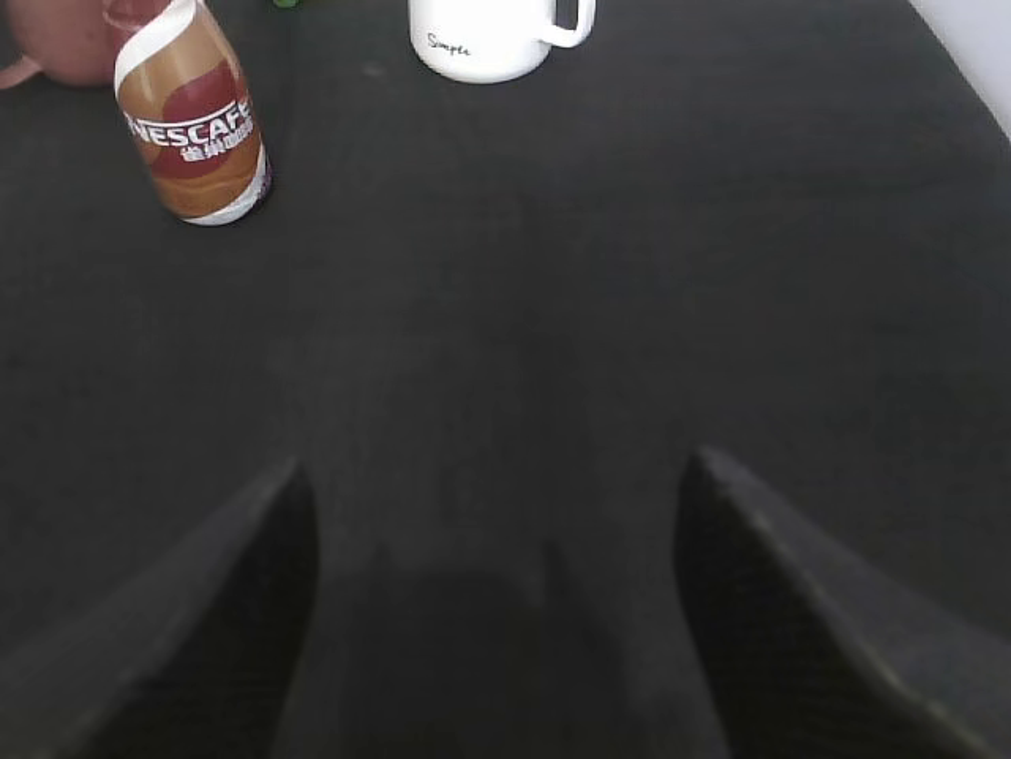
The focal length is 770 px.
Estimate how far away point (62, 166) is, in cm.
38.2
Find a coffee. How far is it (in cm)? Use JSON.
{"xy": [193, 124], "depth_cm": 30.6}
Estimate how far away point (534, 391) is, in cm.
30.1
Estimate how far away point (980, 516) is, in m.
0.27
